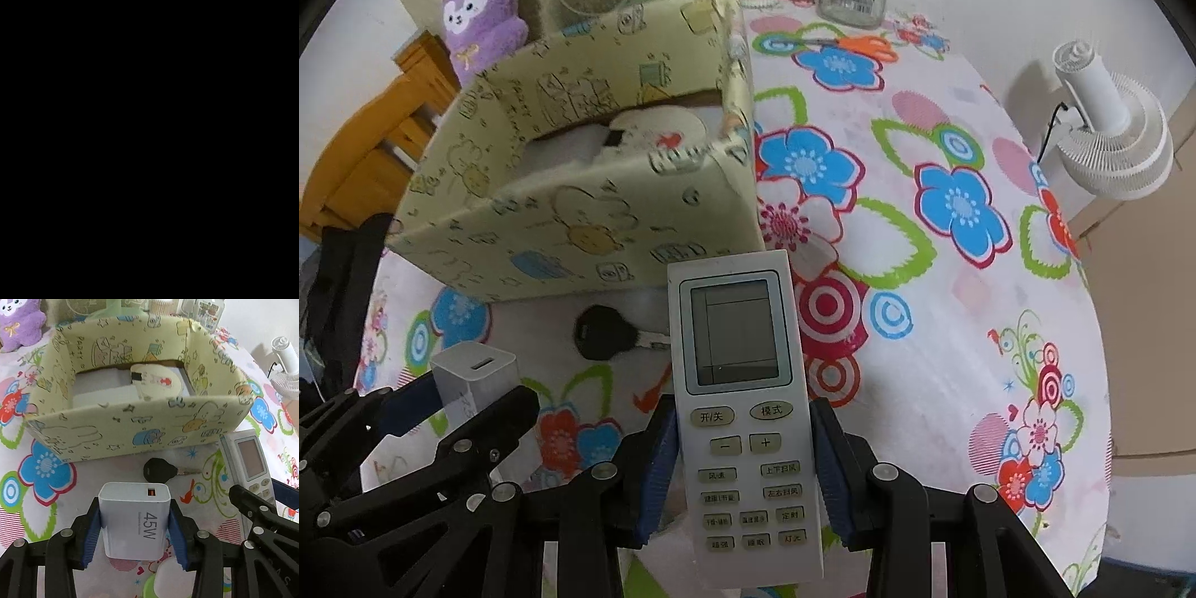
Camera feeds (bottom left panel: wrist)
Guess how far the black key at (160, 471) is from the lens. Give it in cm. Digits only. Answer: 18.6
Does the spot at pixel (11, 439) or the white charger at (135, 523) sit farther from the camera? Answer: spot at pixel (11, 439)
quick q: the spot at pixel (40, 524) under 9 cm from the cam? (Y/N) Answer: N.
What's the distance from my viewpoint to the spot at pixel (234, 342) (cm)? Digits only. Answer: 36.4
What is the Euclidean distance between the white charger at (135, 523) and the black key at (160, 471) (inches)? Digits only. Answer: 3.8
